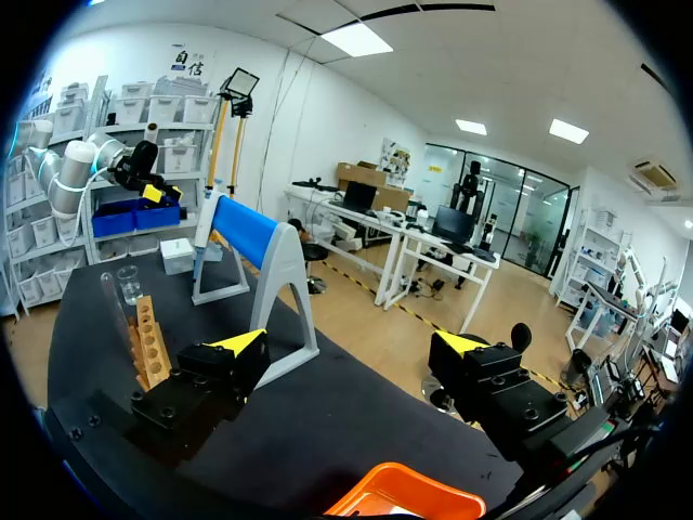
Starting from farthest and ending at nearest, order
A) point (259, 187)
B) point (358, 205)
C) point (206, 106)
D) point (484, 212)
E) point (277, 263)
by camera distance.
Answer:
1. point (484, 212)
2. point (259, 187)
3. point (358, 205)
4. point (206, 106)
5. point (277, 263)

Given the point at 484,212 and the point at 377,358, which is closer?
the point at 377,358

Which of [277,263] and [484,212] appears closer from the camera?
[277,263]

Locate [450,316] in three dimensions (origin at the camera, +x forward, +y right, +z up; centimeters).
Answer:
(204.8, 98.6, -61.8)

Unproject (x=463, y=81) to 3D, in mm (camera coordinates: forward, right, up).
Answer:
(2010, 1428, 2181)

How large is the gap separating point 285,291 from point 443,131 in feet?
16.249

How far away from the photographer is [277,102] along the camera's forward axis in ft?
7.268

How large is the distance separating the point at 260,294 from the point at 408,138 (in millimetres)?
5235

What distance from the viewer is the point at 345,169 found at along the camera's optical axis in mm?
3201

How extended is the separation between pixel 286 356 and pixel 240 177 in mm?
2464

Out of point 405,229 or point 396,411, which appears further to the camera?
point 405,229

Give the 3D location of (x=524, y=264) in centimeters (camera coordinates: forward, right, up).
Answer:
(423.9, 407.6, -25.0)

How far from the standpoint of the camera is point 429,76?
7.187 feet

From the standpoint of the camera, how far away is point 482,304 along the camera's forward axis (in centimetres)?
233.9

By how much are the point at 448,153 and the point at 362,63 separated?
11.830 ft

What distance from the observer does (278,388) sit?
32.6 centimetres

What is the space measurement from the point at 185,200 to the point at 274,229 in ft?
7.758

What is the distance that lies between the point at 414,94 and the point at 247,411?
13.430ft

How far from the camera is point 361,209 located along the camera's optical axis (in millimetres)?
2117

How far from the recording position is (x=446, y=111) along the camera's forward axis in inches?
127.40

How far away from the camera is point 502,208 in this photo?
4.423 meters

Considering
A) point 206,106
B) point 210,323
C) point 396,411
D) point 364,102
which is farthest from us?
point 364,102

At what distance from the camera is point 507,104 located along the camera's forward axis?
6.825 ft
